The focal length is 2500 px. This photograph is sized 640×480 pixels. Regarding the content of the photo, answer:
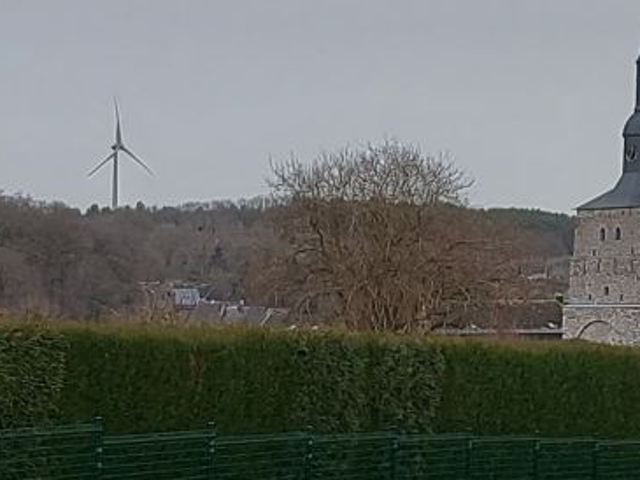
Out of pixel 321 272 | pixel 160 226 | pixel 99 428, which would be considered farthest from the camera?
pixel 160 226

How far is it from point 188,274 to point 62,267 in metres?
7.69

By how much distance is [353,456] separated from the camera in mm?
20188

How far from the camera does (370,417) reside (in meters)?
21.1

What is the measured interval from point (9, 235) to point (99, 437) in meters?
28.9

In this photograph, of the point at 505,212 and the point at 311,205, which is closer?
the point at 311,205

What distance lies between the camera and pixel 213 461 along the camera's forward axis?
18.0 m

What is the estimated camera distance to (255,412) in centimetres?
1950

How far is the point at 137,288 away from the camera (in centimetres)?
4741

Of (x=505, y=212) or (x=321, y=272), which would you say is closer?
(x=321, y=272)

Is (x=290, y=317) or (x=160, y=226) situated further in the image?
(x=160, y=226)

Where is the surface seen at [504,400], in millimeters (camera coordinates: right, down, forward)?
(1681, 1470, 22918)

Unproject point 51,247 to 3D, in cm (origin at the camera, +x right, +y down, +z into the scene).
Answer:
(-472, 14, 4591)

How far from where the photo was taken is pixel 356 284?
44.0 m

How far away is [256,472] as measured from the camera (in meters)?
18.7

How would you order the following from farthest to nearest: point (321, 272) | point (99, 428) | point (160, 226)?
point (160, 226)
point (321, 272)
point (99, 428)

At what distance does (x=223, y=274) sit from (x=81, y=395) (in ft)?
120

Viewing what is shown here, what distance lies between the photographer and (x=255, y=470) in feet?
61.3

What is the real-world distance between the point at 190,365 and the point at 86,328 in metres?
1.28

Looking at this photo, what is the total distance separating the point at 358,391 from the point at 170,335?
104 inches

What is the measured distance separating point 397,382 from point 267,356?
212 centimetres

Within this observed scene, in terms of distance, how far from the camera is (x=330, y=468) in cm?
1980

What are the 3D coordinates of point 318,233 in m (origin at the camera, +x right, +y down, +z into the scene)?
(-0.01, -0.11, 45.09)
